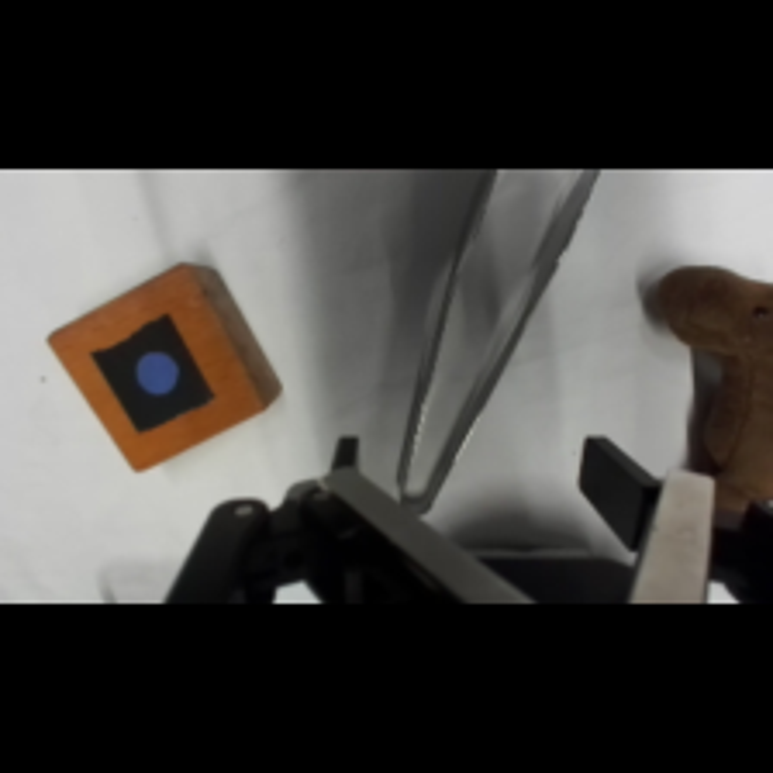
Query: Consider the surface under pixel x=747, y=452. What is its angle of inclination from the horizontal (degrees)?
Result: 46
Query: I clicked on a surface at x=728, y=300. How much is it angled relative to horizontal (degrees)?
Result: 15
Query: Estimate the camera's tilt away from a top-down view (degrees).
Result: 11
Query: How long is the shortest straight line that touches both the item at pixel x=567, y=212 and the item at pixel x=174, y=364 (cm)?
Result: 8
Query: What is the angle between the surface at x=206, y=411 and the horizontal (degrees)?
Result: 1
